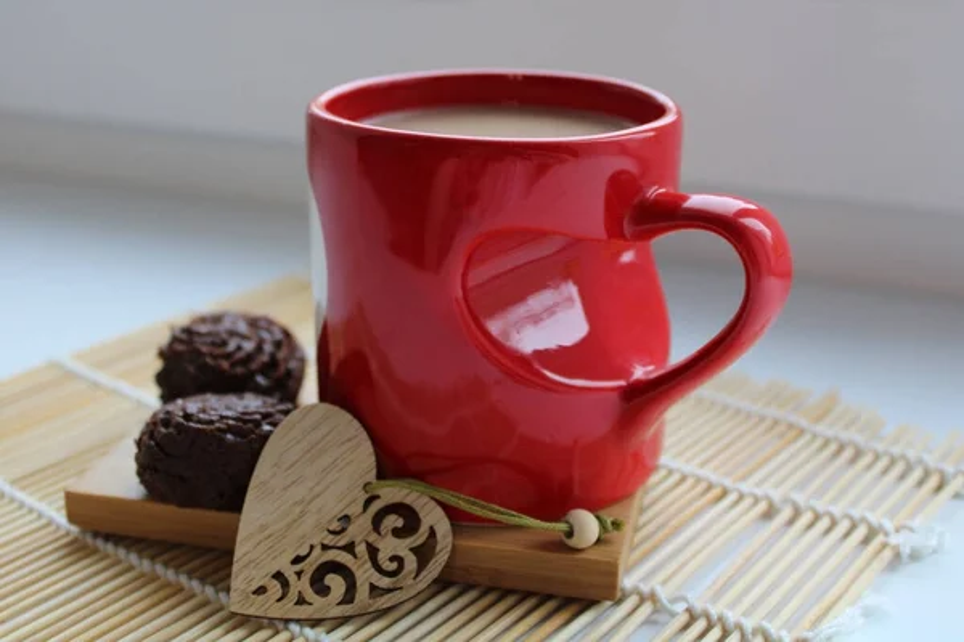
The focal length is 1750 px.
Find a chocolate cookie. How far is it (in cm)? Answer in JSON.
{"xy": [206, 448], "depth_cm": 39.2}
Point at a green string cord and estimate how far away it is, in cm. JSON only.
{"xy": [490, 509], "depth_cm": 38.6}
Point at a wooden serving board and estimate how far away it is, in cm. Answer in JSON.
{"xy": [469, 551], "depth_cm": 38.5}
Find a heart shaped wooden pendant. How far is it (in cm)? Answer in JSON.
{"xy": [330, 527], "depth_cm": 38.3}
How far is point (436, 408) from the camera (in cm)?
38.7
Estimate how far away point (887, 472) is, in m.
0.437
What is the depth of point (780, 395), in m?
0.480
